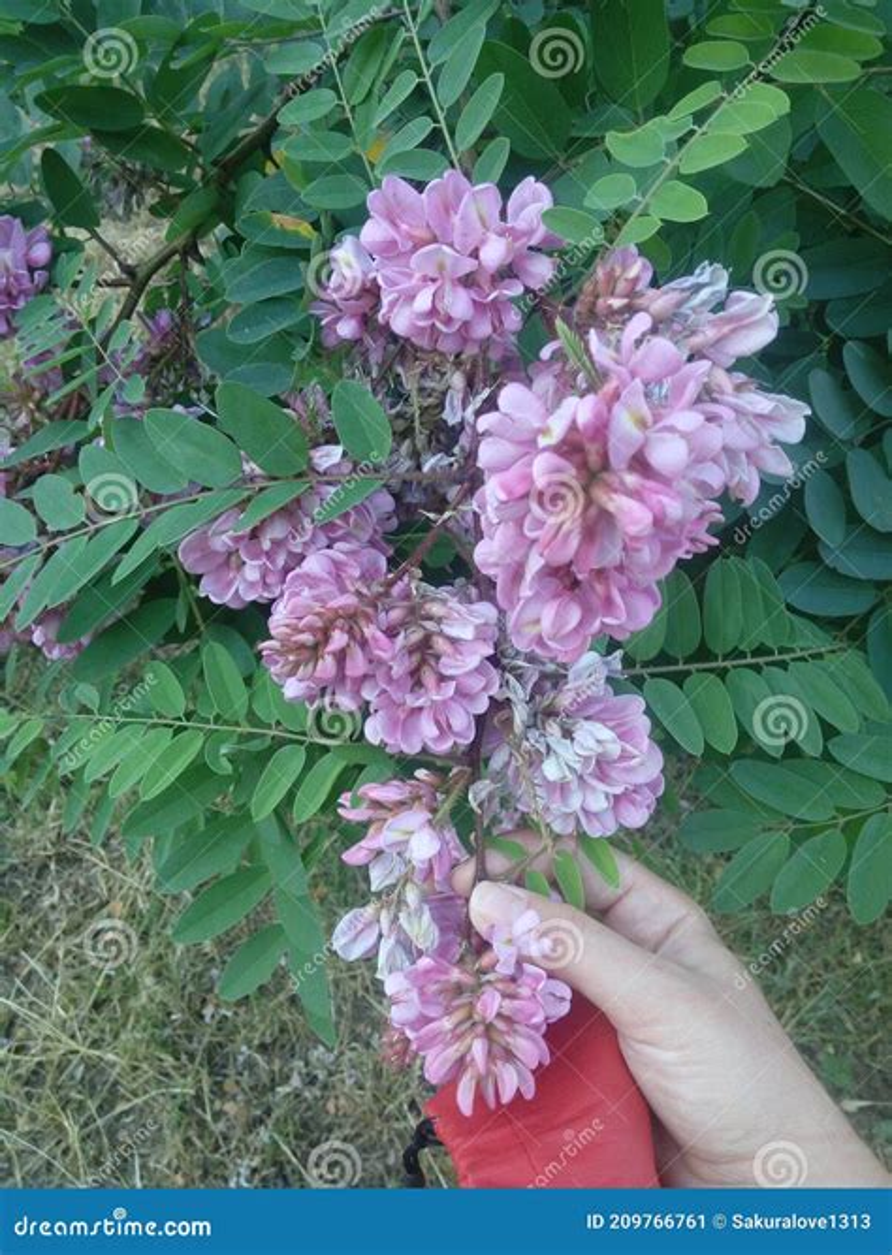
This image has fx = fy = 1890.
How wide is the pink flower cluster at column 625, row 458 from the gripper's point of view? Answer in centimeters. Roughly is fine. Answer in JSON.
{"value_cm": 8}
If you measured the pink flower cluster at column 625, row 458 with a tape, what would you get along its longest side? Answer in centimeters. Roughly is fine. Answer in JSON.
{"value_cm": 12}
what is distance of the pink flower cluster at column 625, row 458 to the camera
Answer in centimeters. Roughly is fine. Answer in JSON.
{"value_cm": 55}
